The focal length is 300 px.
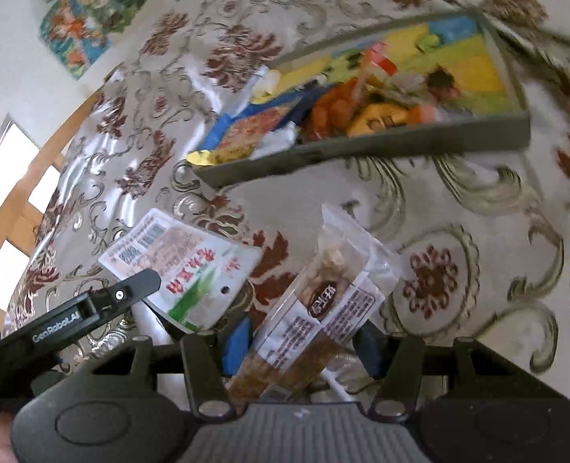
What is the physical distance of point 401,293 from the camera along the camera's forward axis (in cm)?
16.6

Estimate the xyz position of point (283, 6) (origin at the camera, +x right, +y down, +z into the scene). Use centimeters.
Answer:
(-1.1, -45.7, 48.0)

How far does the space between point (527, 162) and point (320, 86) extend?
0.919 feet

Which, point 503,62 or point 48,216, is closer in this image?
point 503,62

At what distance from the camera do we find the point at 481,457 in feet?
0.10

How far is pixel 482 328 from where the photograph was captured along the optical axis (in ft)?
0.40

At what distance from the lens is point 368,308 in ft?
0.35

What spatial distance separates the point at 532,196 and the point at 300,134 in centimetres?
20.1

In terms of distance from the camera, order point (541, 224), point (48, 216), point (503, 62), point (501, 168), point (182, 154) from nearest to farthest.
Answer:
point (541, 224)
point (501, 168)
point (503, 62)
point (182, 154)
point (48, 216)

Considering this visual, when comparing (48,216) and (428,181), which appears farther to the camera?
(48,216)

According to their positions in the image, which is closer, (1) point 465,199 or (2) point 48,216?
(1) point 465,199

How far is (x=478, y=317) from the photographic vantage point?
0.13 m

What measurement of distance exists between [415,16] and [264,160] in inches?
11.56

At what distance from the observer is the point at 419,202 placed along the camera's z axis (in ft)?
0.62

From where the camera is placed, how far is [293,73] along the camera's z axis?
0.43m

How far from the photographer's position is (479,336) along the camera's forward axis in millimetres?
119

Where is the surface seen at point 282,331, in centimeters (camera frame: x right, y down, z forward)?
(-0.1, 3.9, 11.3)

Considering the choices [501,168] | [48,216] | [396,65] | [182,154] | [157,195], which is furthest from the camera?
[48,216]

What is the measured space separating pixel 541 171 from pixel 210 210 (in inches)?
11.63

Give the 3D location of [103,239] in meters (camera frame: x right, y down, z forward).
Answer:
(-0.255, 0.008, 0.363)

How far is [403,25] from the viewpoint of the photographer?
0.31 metres

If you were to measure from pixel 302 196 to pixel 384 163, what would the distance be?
0.238ft

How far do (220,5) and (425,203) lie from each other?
2.179 feet
